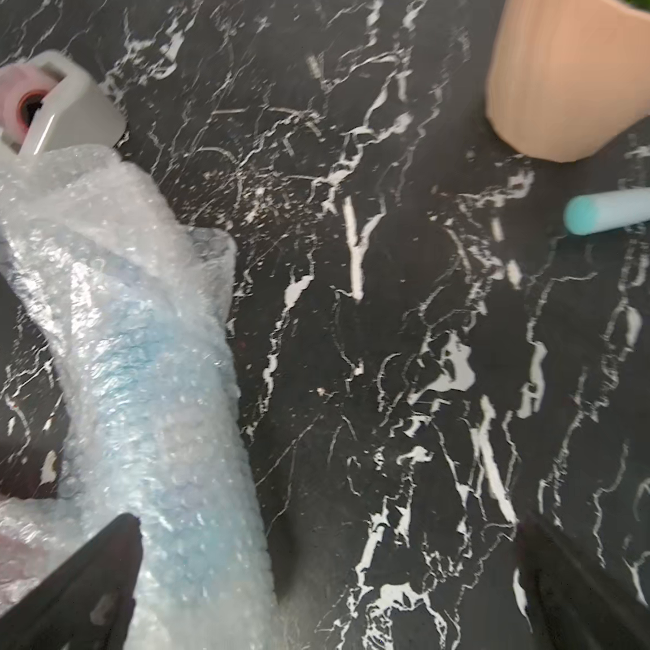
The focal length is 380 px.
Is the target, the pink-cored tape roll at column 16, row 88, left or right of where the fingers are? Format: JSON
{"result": "left"}

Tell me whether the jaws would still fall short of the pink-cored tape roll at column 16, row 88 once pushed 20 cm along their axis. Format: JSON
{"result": true}

